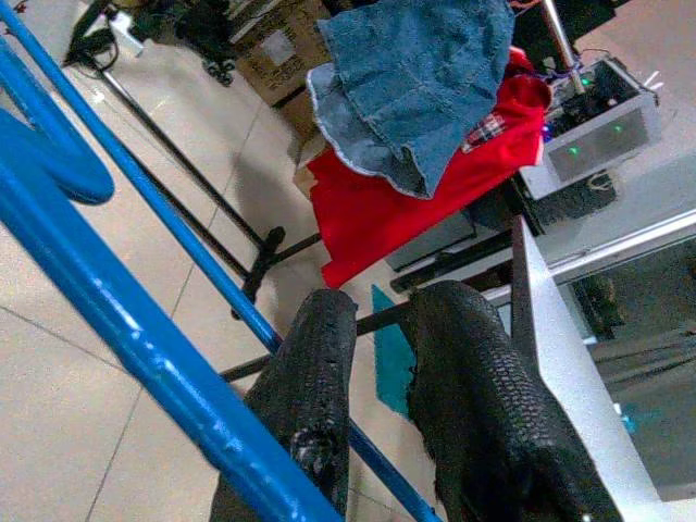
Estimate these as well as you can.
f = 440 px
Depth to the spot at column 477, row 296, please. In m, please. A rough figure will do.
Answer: 0.09 metres.
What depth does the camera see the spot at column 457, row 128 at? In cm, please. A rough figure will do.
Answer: Somewhere near 76 centimetres.
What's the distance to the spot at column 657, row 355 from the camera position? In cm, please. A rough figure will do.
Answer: Its depth is about 128 centimetres.
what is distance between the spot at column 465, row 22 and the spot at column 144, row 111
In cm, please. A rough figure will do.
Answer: 73 centimetres or so.
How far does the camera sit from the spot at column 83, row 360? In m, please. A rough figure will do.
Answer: The depth is 0.72 metres.
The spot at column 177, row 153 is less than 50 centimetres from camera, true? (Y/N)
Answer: N
